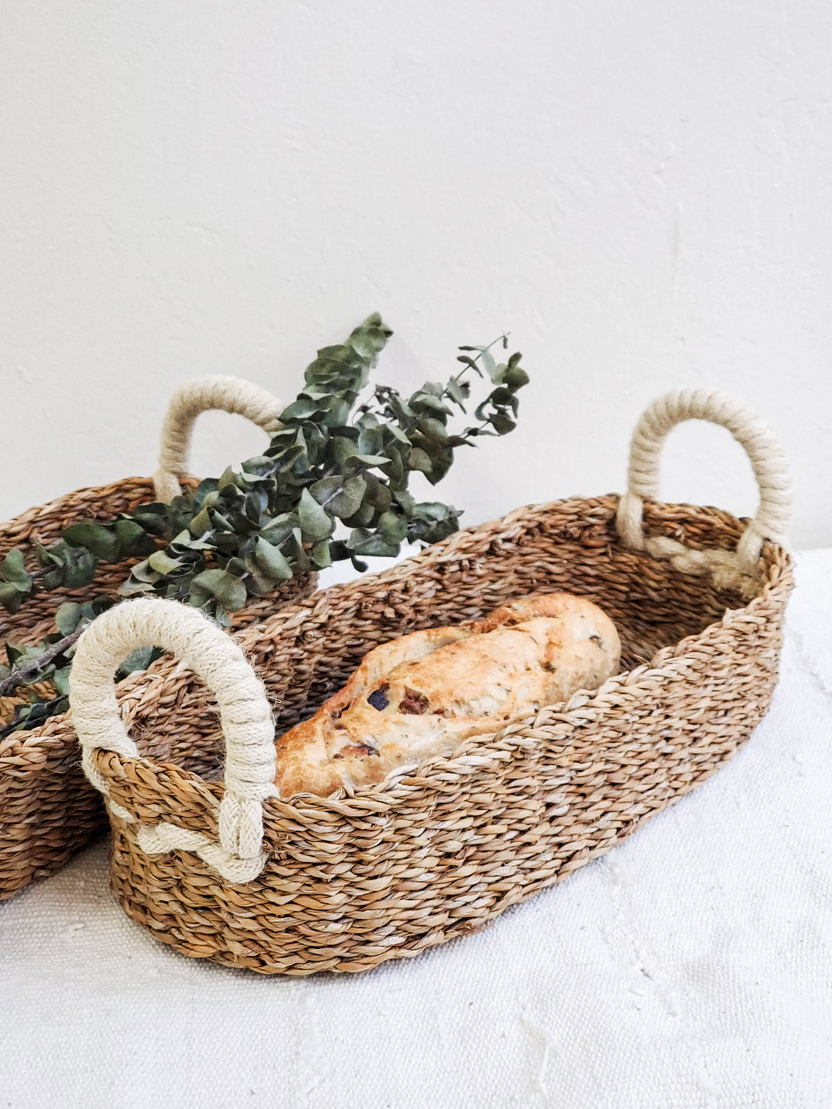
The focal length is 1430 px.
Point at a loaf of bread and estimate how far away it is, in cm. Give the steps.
Pixel: (448, 690)
Endpoints: (279, 766), (608, 620)
Span in pixels = √((608 − 279)² + (766 − 620)²) = 360 px
Actual span ≈ 18.6 cm
Distance from the camera = focal length × actual span / span in pixels = 1430 × 18.6 / 360 = 73.9 cm
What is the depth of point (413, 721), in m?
0.71
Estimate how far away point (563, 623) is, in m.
0.79
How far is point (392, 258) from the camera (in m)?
0.94
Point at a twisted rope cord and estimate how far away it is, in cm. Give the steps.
Pixel: (232, 715)
Endpoints: (116, 607), (263, 864)
Span in pixels = √((263 − 116)² + (864 − 607)²) = 296 px
Actual span ≈ 12.6 cm
Distance from the camera = focal length × actual span / span in pixels = 1430 × 12.6 / 296 = 60.9 cm
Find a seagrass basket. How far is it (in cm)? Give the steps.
Pixel: (458, 802)
Endpoints: (114, 863), (785, 574)
Span in pixels = √((785 − 114)² + (863 − 574)²) = 731 px
Actual span ≈ 35.2 cm
Distance from the camera = focal length × actual span / span in pixels = 1430 × 35.2 / 731 = 68.9 cm
